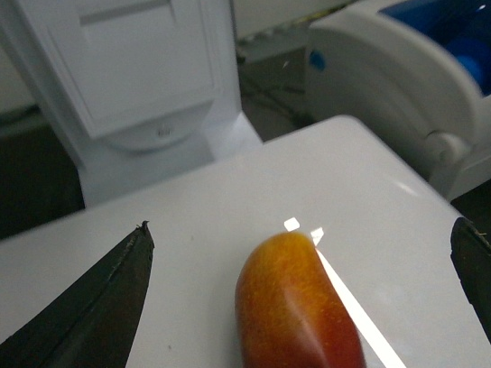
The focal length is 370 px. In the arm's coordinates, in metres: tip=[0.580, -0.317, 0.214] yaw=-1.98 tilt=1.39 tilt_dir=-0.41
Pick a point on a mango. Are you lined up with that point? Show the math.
Mango: pixel (293, 320)
Where the gripper would land if lowered vertically: (297, 361)
Offset right in the picture: about 0.000 m
Offset up in the picture: about 0.017 m
Picture right, in the arm's axes = (cos(yaw), sin(yaw)) = (cos(-1.98), sin(-1.98)) = (-0.398, -0.917)
Picture up, in the arm's axes = (-sin(yaw), cos(yaw)) = (0.917, -0.398)
Move = offset right * picture right + offset up * picture up = 0.000 * (-0.398, -0.917) + 0.017 * (0.917, -0.398) = (0.016, -0.007) m
Target = tip + move = (0.580, -0.317) + (0.016, -0.007) = (0.596, -0.324) m
Distance to move = sqrt(0.016^2 + (-0.007)^2) = 0.017 m
Lined up (within 0.02 m)? 0.017 < 0.02, so yes
